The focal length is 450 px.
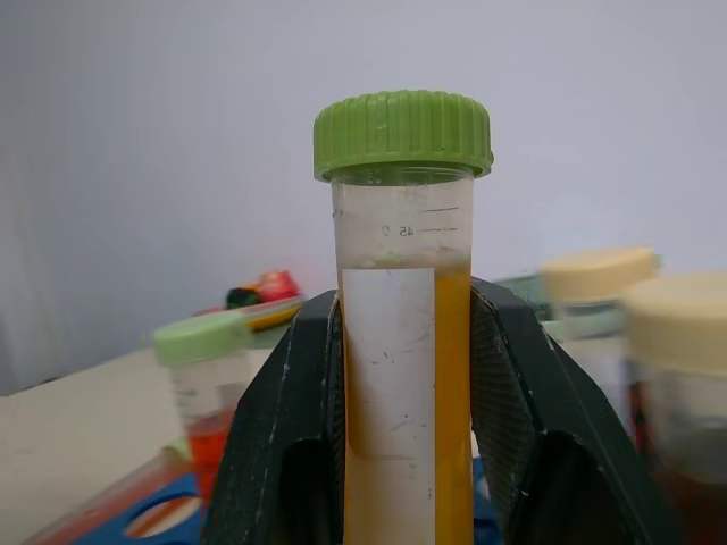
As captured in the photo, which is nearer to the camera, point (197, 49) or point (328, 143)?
point (328, 143)

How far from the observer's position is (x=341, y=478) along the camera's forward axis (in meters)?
0.068

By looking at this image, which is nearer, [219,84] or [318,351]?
[318,351]

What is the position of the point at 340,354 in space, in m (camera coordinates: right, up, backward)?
(-0.003, -0.014, -0.076)

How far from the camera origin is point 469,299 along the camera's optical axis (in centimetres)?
8.4

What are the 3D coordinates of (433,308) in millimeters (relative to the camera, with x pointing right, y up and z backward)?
(13, -6, -77)

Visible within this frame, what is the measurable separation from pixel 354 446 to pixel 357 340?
20 mm

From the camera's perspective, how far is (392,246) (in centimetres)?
7.6

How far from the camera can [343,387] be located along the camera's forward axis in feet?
0.262

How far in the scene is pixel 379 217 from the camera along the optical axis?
0.248ft

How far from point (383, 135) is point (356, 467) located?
0.193 feet

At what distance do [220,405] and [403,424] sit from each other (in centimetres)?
10.9

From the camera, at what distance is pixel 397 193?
7.4 centimetres

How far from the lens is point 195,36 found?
32.42 inches

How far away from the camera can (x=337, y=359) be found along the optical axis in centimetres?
7.3

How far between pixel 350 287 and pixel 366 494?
0.038 meters

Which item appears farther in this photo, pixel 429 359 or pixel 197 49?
pixel 197 49

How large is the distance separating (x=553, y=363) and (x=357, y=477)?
0.042 m

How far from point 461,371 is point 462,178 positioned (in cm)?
3.4

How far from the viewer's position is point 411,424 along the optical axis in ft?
0.257

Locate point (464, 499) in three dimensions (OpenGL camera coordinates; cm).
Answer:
(2.0, -4.3, -8.5)
